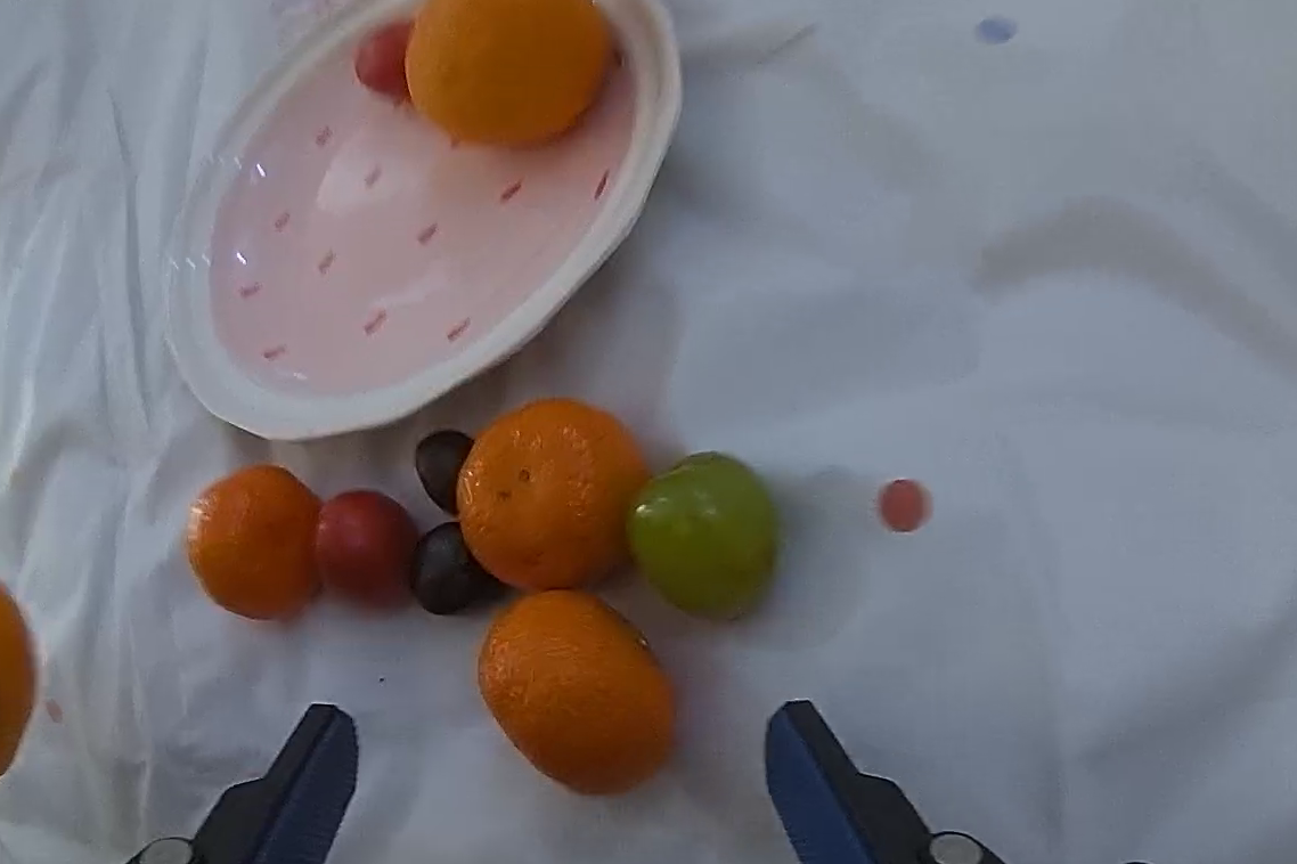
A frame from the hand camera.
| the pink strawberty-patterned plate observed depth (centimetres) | 22.2 |
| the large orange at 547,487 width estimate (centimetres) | 3.7 |
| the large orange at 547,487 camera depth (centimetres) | 14.5 |
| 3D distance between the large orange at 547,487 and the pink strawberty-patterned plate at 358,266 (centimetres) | 13.1 |
